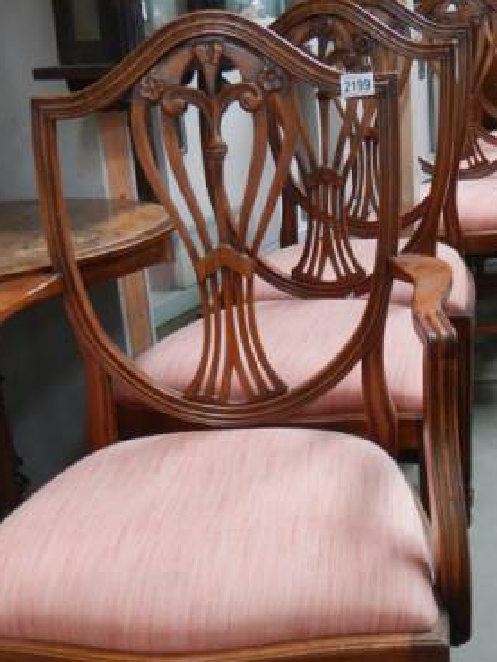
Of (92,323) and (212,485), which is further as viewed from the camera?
(92,323)

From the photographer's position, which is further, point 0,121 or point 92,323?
point 0,121

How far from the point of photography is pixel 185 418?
1283mm

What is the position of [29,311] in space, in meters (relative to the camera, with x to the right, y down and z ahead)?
(-0.42, -0.04, 1.97)

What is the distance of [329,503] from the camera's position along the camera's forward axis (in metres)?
1.00

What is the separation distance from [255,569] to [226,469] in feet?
0.67

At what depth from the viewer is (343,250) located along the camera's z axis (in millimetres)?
1634

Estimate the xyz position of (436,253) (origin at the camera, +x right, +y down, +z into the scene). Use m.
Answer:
(0.35, -0.14, 1.86)

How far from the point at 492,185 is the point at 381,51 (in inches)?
30.1

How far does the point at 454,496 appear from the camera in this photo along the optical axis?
0.91m

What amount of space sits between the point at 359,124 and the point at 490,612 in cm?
83

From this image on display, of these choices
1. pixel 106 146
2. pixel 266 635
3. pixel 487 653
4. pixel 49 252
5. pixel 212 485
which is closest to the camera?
pixel 266 635

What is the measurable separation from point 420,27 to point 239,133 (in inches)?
47.9

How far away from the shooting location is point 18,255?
1380mm

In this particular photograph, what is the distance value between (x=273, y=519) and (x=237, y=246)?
41 centimetres

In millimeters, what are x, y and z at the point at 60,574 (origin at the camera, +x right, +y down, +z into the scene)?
(-176, 228, 942)

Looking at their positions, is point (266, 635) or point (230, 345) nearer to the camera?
point (266, 635)

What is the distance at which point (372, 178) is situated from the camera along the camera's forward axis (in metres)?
1.76

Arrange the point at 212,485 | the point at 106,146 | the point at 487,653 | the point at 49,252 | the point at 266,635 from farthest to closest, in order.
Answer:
the point at 106,146 → the point at 487,653 → the point at 49,252 → the point at 212,485 → the point at 266,635

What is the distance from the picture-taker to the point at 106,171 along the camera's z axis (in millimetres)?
1886

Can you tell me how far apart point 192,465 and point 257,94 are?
1.44ft

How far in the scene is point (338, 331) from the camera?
1466 millimetres

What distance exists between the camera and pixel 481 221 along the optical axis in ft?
7.64
